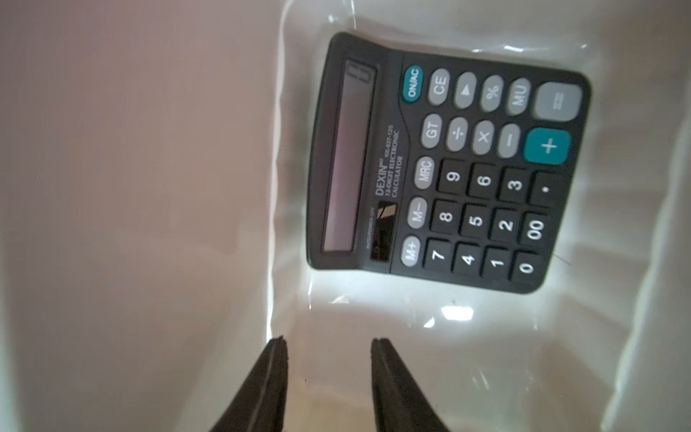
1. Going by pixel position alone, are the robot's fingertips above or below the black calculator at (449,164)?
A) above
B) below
B
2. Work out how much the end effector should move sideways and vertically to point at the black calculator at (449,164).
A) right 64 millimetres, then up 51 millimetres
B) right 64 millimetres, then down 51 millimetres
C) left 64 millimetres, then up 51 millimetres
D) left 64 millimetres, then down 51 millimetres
A
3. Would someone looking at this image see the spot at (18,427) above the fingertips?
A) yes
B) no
B
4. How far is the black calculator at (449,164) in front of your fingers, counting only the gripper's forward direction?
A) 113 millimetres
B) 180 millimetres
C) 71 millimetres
C
